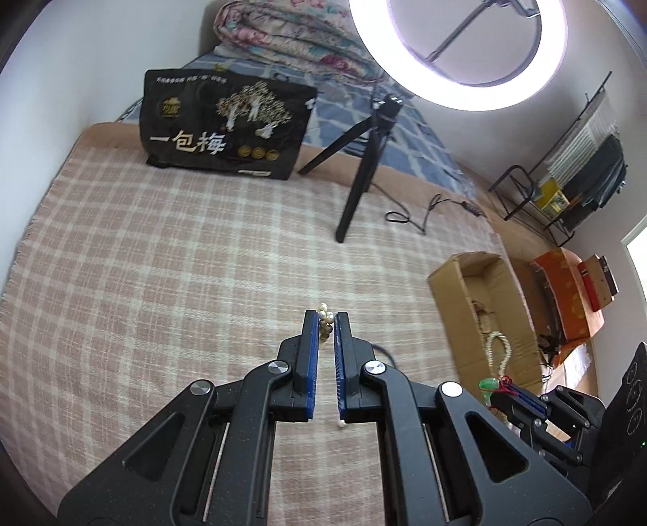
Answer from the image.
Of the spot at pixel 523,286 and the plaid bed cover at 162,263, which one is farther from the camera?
spot at pixel 523,286
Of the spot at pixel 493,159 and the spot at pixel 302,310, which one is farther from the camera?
spot at pixel 493,159
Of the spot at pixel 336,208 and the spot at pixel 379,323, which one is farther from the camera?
spot at pixel 336,208
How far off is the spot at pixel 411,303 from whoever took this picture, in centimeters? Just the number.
32.5
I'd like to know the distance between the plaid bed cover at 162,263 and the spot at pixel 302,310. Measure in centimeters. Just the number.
16.4
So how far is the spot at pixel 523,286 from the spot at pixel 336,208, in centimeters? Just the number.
145.2
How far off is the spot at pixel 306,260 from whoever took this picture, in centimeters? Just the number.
30.3
